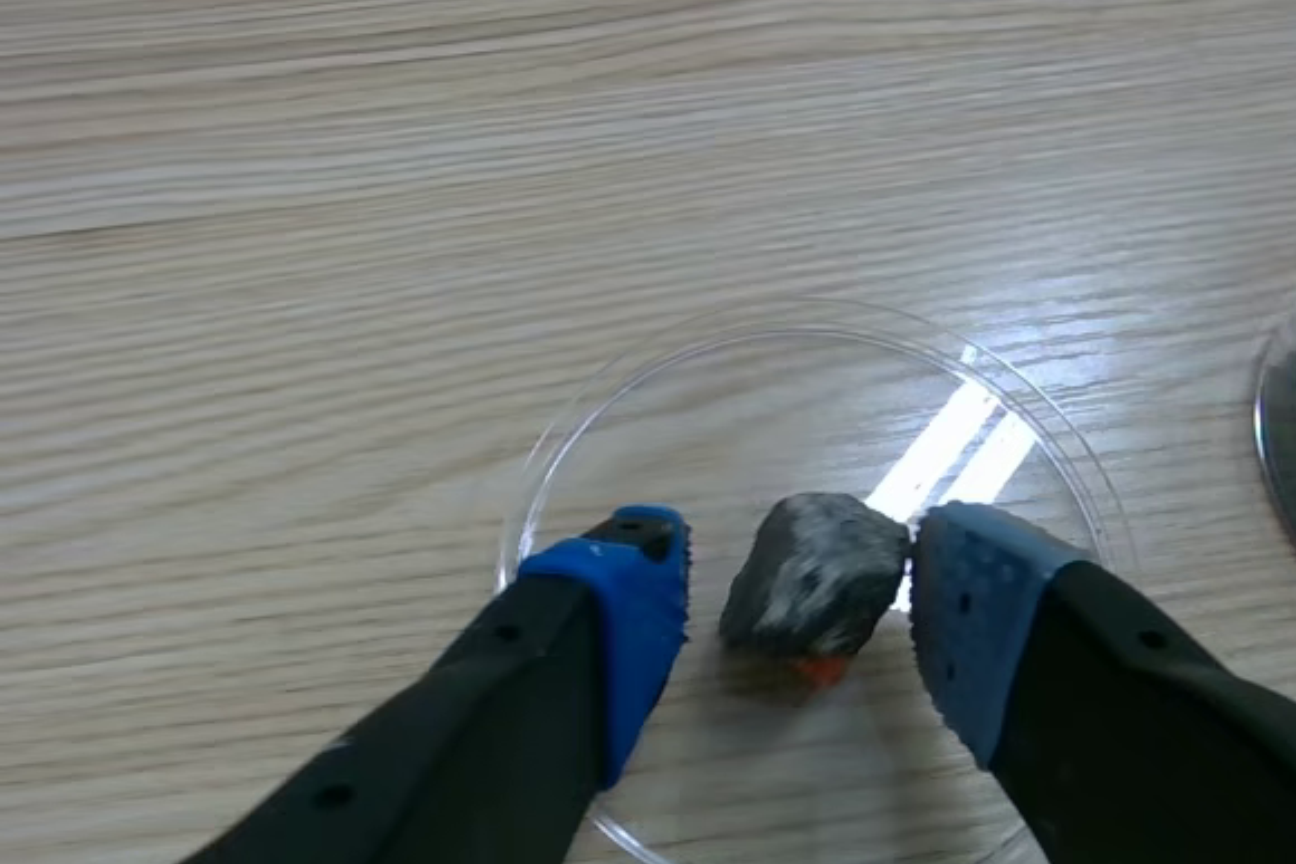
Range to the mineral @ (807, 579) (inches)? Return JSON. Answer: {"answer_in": 4.9}
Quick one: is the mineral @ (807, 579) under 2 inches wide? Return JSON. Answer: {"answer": true}
